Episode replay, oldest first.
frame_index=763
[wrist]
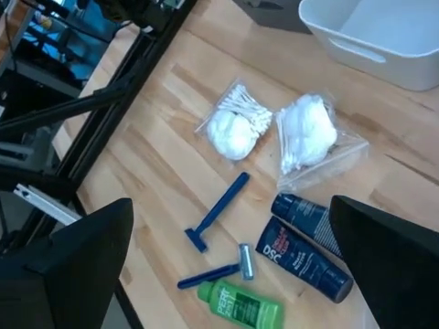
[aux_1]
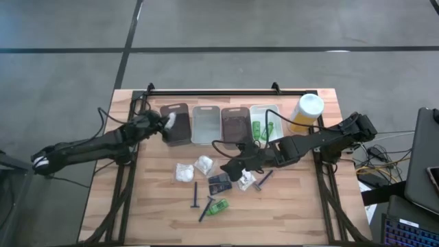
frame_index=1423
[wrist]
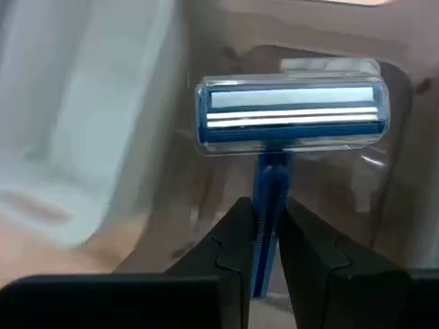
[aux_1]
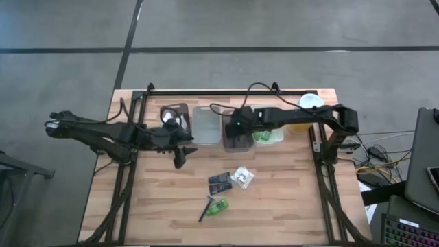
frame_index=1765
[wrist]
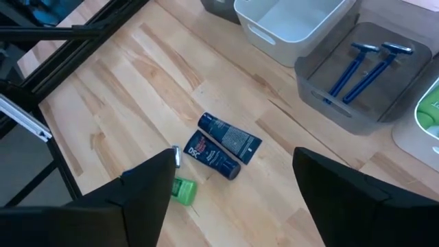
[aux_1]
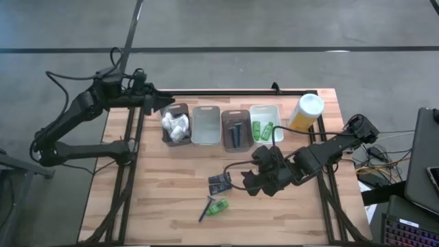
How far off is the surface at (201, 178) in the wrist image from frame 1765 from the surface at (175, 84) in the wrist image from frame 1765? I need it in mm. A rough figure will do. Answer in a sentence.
As the crow flies, the surface at (175, 84) in the wrist image from frame 1765 to the surface at (201, 178) in the wrist image from frame 1765 is 190 millimeters.
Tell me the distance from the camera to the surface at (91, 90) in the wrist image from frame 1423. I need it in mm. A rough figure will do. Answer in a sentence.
The photo places the surface at (91, 90) in the wrist image from frame 1423 at a depth of 262 millimeters.
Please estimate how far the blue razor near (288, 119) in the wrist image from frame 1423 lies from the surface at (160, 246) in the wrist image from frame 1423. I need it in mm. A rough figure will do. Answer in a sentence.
The 3D distance between the blue razor near (288, 119) in the wrist image from frame 1423 and the surface at (160, 246) in the wrist image from frame 1423 comes to 190 millimeters.
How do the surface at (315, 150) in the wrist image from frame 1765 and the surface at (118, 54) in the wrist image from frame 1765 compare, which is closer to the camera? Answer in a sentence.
From the camera's viewpoint, the closer of the surface at (315, 150) in the wrist image from frame 1765 and the surface at (118, 54) in the wrist image from frame 1765 is the surface at (315, 150) in the wrist image from frame 1765.
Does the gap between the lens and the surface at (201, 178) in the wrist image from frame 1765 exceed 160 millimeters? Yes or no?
yes
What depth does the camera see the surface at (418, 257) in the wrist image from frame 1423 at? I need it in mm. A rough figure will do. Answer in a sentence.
The camera sees the surface at (418, 257) in the wrist image from frame 1423 at a depth of 168 millimeters.
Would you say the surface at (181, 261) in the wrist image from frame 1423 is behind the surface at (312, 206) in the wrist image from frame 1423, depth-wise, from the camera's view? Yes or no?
no
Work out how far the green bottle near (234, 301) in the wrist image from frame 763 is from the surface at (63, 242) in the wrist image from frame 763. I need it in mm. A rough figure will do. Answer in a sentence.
A straight line from the green bottle near (234, 301) in the wrist image from frame 763 to the surface at (63, 242) in the wrist image from frame 763 would be 280 millimeters long.
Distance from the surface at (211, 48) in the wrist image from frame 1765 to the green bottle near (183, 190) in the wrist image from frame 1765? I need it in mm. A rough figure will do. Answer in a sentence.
A string stretched from the green bottle near (183, 190) in the wrist image from frame 1765 to the surface at (211, 48) in the wrist image from frame 1765 would measure 274 millimeters.
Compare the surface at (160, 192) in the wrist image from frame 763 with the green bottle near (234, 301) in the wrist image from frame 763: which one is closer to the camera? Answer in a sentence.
Looking at the surface at (160, 192) in the wrist image from frame 763 and the green bottle near (234, 301) in the wrist image from frame 763, the camera sits closer to the green bottle near (234, 301) in the wrist image from frame 763.
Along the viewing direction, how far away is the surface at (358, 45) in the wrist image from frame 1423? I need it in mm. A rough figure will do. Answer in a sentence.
Along the camera's viewing axis, the surface at (358, 45) in the wrist image from frame 1423 is 187 millimeters out.
